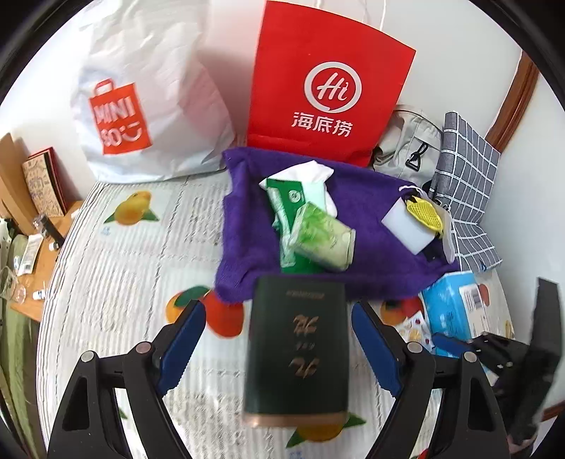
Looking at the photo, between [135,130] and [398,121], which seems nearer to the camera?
[135,130]

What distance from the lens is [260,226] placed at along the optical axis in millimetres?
262

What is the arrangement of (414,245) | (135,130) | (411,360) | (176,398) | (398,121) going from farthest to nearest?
1. (398,121)
2. (414,245)
3. (135,130)
4. (176,398)
5. (411,360)

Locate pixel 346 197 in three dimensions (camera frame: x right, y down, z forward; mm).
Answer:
(110, -79, 339)

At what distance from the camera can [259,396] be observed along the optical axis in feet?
0.40

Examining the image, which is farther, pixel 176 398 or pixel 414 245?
pixel 414 245

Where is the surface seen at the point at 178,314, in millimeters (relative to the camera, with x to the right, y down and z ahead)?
(-104, 71, 199)

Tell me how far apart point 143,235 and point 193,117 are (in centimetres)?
15.8

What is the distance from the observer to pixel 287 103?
267mm

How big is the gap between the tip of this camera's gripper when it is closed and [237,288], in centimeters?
7.2

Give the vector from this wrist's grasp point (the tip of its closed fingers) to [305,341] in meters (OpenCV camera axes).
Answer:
(0.020, 0.036, 0.018)

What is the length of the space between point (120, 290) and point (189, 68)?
25.7 cm

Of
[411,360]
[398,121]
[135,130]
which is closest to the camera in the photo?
[411,360]

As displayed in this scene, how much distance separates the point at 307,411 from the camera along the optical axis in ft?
0.39

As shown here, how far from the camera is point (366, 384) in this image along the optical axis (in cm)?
18.9

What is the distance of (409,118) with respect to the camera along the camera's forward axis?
11.66 inches

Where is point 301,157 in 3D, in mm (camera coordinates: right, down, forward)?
(35, -140, 323)

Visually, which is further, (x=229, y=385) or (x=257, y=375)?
(x=229, y=385)

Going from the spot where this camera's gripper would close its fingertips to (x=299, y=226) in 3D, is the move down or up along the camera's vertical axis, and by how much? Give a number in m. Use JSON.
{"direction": "up", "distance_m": 0.054}

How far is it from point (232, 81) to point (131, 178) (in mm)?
231

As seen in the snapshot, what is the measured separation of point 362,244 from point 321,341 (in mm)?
179

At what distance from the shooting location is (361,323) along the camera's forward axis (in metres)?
0.10

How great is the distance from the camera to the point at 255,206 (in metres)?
0.27

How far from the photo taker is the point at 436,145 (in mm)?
307

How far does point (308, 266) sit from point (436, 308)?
193mm

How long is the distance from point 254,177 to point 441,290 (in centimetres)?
30.7

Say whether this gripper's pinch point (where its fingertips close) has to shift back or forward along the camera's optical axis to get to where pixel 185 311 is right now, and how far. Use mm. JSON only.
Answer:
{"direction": "back", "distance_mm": 34}
